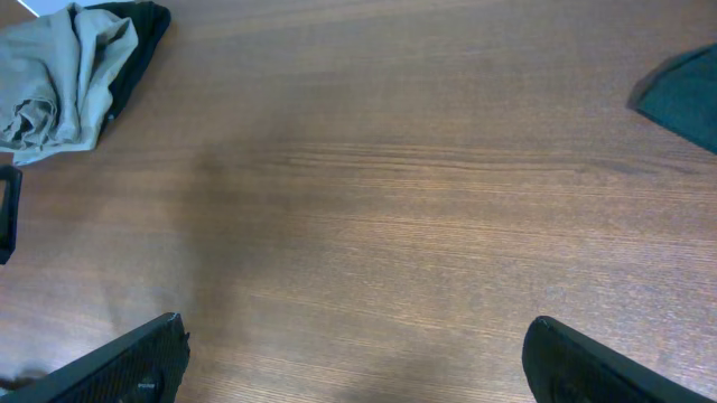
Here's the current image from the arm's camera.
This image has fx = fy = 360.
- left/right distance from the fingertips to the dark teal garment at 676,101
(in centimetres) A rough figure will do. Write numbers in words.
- right by thirty-three centimetres
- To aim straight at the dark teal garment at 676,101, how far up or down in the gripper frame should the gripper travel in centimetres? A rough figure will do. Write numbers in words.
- up by one centimetre
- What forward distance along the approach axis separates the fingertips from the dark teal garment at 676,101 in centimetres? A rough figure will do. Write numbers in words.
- thirty-one centimetres
